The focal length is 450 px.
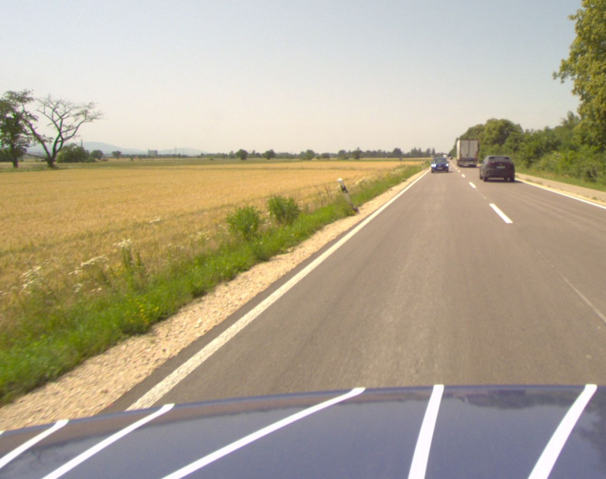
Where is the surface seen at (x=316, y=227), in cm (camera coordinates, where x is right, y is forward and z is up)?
(45, 1121, 28)

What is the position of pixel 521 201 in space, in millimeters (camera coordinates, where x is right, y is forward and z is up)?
(7736, 14650, 1170)

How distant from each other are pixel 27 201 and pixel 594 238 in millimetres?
22231

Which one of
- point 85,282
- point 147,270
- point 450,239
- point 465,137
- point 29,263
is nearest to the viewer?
point 85,282

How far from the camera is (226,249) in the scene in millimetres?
9643

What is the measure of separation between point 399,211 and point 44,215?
1103cm

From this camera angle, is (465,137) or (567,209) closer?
(567,209)

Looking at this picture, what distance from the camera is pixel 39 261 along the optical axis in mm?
9632

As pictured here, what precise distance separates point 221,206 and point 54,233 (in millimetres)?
4970

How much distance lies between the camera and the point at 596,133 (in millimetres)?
24200

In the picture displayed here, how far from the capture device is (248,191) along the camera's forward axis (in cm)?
2556

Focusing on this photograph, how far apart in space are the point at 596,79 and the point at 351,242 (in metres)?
22.8

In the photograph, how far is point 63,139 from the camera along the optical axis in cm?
9327

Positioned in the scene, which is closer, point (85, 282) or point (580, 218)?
point (85, 282)

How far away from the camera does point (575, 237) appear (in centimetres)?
803

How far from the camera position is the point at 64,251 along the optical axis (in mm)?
10883

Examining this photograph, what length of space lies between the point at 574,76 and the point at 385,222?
28108 mm

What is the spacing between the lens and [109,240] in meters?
11.2

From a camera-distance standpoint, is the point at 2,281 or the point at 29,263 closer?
the point at 2,281

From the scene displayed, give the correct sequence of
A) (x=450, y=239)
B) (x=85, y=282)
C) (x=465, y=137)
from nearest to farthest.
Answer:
1. (x=85, y=282)
2. (x=450, y=239)
3. (x=465, y=137)

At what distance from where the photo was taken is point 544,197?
15.8 metres

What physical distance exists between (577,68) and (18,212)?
95.1 feet

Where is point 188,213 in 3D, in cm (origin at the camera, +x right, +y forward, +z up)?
(-311, 1527, 87)
